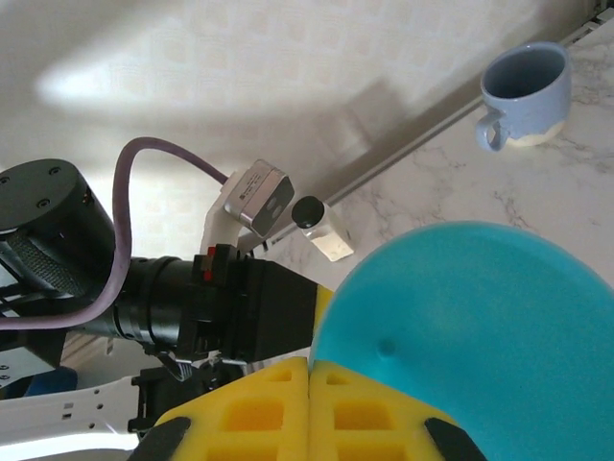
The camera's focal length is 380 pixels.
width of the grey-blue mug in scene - 9.5 centimeters
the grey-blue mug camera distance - 45.9 centimeters
